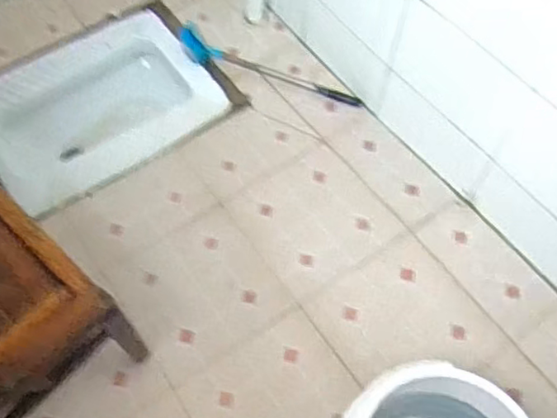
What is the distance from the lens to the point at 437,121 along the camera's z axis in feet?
4.418

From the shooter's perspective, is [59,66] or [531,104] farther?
[59,66]

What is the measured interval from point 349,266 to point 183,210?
38.8 centimetres

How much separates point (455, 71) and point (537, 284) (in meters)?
0.462

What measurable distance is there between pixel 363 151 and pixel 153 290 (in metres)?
0.602

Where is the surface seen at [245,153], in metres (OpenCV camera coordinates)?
(-0.080, -0.134, 1.452)

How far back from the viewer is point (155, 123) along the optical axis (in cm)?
150.3

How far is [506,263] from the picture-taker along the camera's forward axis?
1.292 metres

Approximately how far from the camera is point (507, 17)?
3.688ft

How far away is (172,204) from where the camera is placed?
1.363 meters

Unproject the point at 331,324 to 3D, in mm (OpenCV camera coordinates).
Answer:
(107, 235, 1242)

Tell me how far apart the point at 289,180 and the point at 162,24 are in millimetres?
604

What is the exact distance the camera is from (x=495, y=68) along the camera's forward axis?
3.880 feet

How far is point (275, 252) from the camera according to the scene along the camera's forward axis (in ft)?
4.314

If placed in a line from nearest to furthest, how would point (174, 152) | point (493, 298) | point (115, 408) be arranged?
point (115, 408) → point (493, 298) → point (174, 152)

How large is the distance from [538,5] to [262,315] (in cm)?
77.0

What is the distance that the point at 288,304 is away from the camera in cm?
126.3

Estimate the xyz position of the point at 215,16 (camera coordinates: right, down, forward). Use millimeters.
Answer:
(-180, -553, 1728)

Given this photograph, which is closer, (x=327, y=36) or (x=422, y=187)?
(x=422, y=187)

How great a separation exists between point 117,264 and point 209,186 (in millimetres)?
276

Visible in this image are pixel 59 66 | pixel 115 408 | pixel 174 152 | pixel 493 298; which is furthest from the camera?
pixel 59 66

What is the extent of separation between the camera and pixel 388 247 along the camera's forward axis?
1.308 meters
